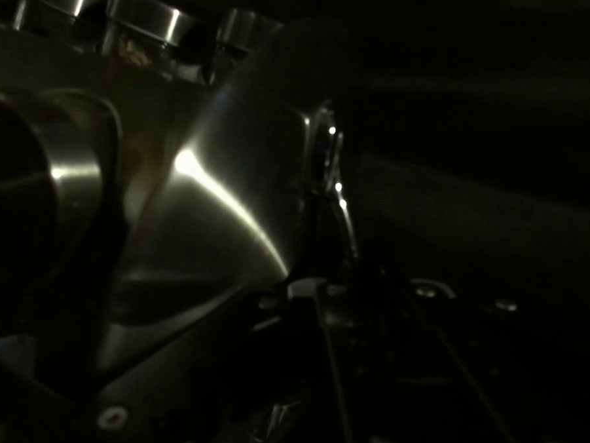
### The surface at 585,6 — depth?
About 34.8 centimeters from the camera.

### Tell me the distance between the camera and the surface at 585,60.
About 35.1 centimeters.

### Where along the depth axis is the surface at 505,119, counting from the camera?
37.2 centimeters.

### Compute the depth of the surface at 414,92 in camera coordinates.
I'd say 40.1 centimeters.

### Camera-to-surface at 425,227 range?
That's 33.0 centimeters.

